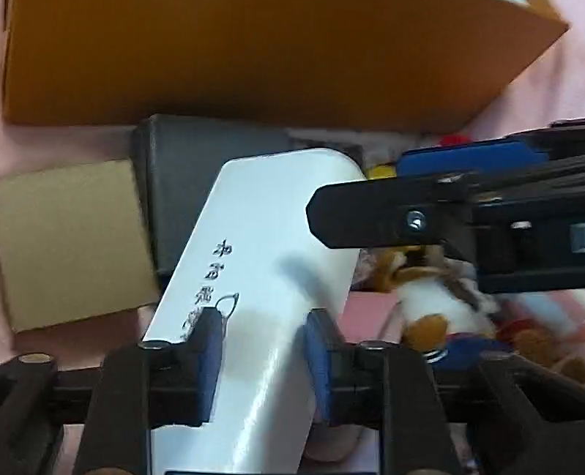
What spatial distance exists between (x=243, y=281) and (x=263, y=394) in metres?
0.040

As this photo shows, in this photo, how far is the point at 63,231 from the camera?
0.197 meters

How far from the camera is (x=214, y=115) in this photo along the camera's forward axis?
0.916 ft

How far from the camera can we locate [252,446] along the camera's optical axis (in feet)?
0.427

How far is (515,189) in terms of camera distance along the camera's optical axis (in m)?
0.113

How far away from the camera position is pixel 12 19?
17.3 cm

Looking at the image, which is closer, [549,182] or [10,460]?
[10,460]

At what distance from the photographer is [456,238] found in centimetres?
13.4

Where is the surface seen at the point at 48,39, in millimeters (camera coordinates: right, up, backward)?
(-95, 76, -189)

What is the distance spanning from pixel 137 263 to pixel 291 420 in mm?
97

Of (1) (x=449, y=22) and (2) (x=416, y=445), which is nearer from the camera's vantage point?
(2) (x=416, y=445)

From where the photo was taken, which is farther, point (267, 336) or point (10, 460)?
point (267, 336)

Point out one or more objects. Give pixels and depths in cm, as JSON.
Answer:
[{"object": "white box", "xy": [268, 260], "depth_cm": 17.0}]

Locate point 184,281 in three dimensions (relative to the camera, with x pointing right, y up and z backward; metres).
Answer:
(-0.034, -0.014, -0.174)

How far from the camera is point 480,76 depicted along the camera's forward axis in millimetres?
331

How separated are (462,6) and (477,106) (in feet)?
0.402

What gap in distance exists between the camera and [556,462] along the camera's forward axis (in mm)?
63

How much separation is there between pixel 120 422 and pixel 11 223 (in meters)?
0.142
